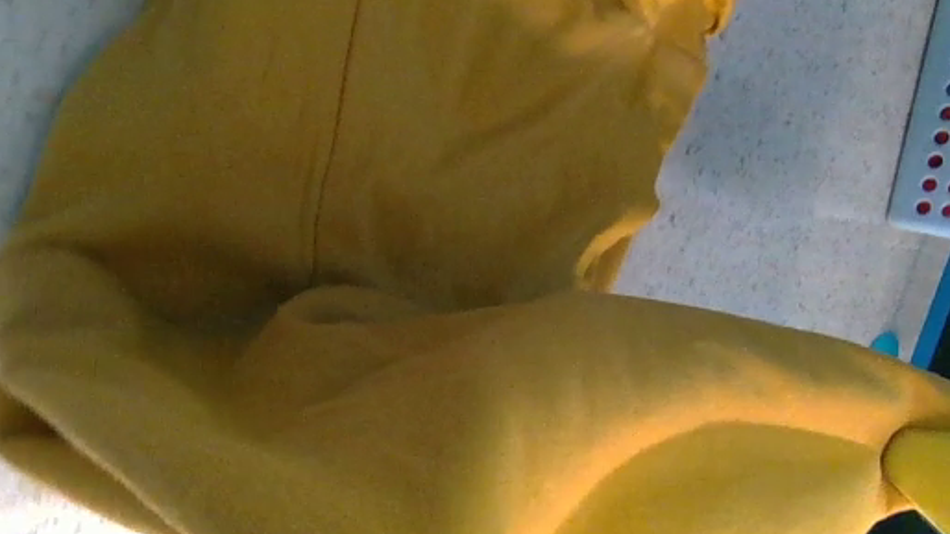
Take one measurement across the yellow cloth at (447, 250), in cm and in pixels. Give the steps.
Physical size ~ 25.2 cm
Edge pixels: (115, 45), (879, 517)
Apparent size = sqrt((879 - 115)**2 + (517 - 45)**2) = 898 px
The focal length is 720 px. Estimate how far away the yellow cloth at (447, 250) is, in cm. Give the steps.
Depth = focal length * physical size / apparent size = 720 * 25.2 / 898 = 20.2 cm
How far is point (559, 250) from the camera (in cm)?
28.4
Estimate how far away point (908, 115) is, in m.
0.466
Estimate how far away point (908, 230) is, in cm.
48.2
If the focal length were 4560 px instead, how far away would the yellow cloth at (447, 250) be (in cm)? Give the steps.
Depth = focal length * physical size / apparent size = 4560 * 25.2 / 898 = 128.0 cm
